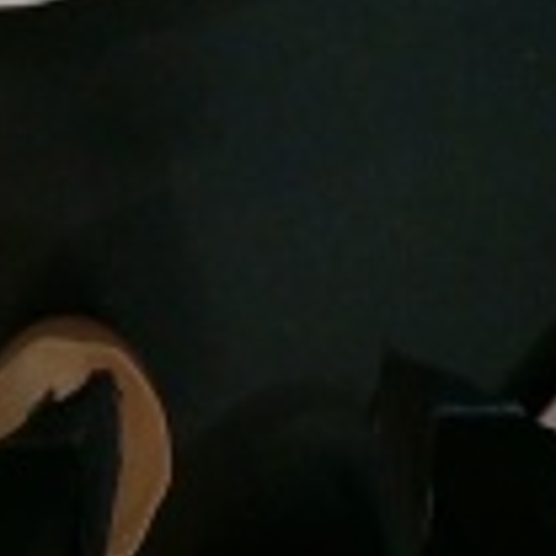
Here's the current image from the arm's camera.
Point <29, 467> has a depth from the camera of 10.6 cm.
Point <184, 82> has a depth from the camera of 18.3 cm.
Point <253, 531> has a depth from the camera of 22.1 cm.
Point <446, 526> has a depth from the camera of 12.5 cm.
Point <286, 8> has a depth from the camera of 18.5 cm.
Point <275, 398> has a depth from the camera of 21.2 cm.
